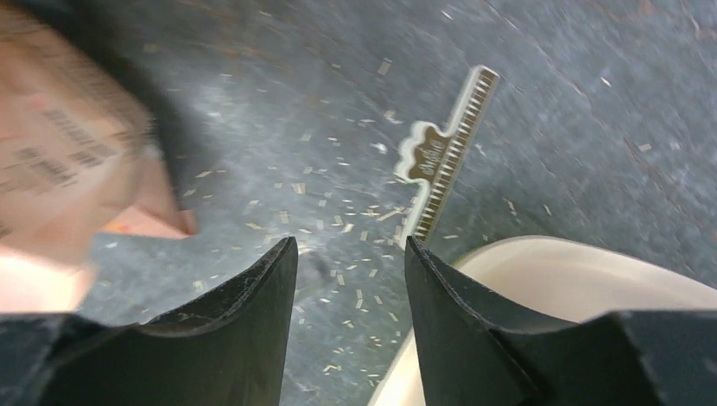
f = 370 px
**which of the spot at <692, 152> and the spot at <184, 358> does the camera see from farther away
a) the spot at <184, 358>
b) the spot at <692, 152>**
b

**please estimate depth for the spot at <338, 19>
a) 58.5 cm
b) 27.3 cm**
b

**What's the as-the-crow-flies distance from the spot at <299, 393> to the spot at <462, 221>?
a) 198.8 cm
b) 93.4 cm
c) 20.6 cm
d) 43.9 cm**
c

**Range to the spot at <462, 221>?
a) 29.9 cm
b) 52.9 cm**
a

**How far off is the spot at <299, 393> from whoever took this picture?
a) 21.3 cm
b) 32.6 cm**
b

